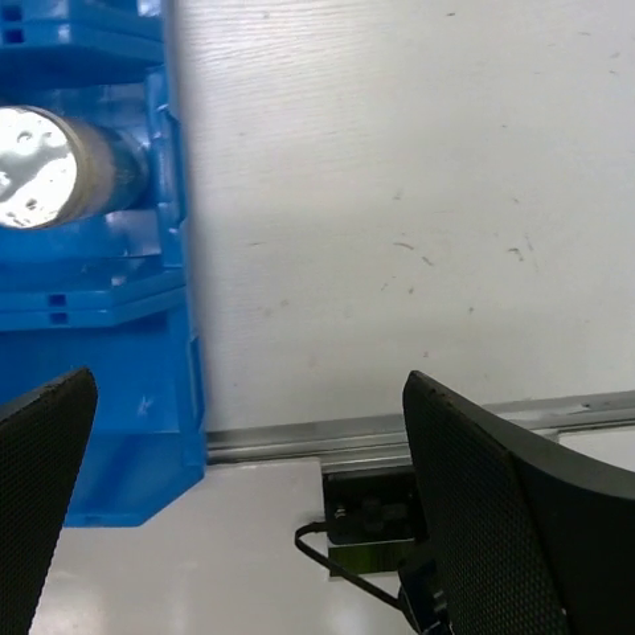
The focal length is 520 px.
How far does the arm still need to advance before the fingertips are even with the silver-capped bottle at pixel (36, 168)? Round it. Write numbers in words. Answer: thirteen centimetres
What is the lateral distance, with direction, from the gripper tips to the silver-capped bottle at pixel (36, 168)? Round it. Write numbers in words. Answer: left ten centimetres
